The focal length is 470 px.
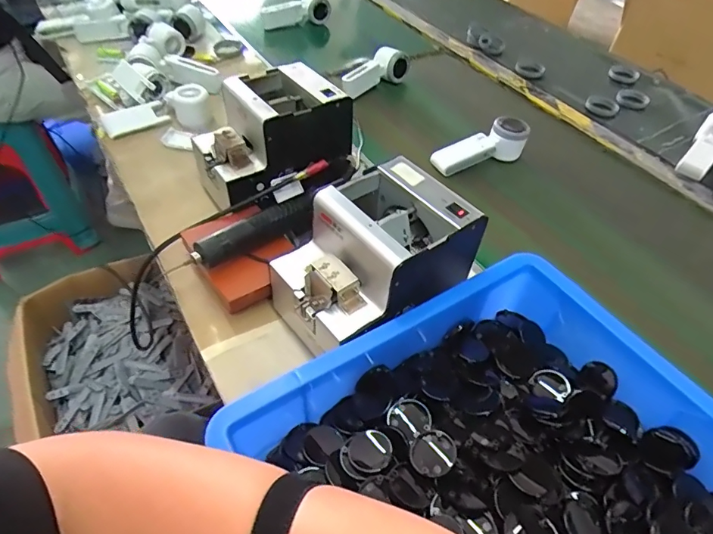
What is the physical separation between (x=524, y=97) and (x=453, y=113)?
6.25 inches

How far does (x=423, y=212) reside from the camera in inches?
19.40

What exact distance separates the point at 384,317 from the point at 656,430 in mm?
270

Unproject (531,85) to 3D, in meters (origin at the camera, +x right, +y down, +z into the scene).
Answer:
(0.360, -0.374, 0.966)

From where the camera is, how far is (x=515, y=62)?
1029 millimetres

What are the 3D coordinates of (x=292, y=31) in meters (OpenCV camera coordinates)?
(-0.143, -0.527, 1.051)

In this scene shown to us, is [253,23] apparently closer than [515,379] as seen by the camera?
No

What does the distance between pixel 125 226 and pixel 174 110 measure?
1.053m

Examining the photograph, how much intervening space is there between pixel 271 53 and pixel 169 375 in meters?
0.700

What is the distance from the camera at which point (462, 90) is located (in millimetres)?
934

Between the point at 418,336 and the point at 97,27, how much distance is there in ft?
2.727

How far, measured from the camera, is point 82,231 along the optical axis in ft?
4.734

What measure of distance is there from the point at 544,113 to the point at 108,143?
771 millimetres

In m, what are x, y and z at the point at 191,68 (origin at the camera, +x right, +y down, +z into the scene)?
(-0.286, -0.345, 0.816)

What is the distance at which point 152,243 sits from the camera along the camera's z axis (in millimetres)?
634

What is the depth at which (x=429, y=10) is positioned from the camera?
1.221 metres

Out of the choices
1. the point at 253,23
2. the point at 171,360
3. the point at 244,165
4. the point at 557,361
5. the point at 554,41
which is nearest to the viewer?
the point at 557,361

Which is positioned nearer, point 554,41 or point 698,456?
point 698,456

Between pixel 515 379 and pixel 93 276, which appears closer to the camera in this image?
pixel 515 379

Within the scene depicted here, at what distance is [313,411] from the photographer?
1.417 ft

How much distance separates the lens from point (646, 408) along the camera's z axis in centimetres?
44.3

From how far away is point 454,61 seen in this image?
101.7 centimetres

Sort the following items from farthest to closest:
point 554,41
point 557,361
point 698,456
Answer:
point 554,41, point 557,361, point 698,456
